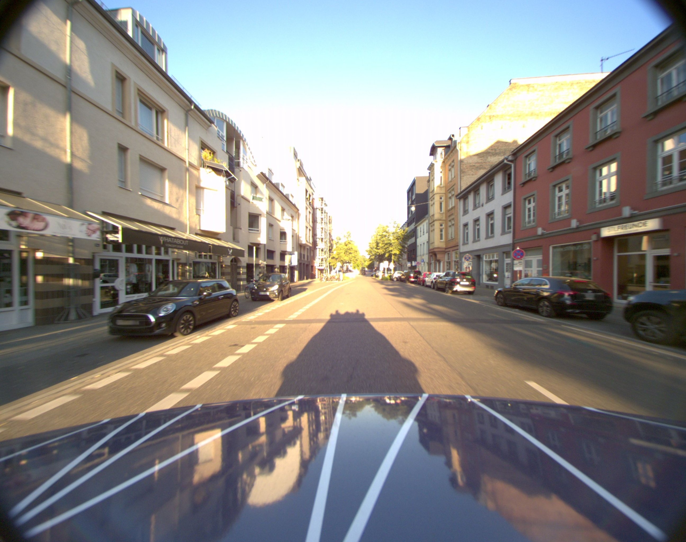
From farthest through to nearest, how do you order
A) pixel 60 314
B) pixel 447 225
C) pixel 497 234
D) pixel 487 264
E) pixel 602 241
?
pixel 447 225
pixel 487 264
pixel 497 234
pixel 602 241
pixel 60 314

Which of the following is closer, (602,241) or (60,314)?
(60,314)

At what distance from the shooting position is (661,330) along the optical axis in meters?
5.27

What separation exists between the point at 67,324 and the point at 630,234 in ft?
65.8

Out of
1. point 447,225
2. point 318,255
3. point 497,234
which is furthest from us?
point 318,255

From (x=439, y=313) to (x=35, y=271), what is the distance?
1285cm

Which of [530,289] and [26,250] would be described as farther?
[530,289]

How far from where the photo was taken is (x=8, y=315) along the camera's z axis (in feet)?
21.2

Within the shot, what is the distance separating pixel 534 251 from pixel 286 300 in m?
15.9

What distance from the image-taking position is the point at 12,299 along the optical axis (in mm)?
6553

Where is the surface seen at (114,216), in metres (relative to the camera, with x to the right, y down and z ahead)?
(-8.60, -2.14, 9.02)

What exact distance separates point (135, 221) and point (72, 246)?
8.18ft

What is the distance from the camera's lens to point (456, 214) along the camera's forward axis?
1072 inches

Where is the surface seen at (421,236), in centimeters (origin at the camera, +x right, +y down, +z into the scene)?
(1379, -654, 4290)

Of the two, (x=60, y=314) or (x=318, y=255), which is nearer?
(x=60, y=314)

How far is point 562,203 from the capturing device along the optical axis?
13343 mm

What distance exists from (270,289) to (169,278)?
4.80m

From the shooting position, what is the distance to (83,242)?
6857 millimetres

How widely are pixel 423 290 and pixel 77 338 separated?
19.4 m

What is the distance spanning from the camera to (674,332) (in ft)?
16.5

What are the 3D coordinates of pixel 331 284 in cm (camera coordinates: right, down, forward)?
(-153, 132, 2930)

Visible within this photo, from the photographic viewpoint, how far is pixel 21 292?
6.91 m

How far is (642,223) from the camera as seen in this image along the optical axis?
9.16m
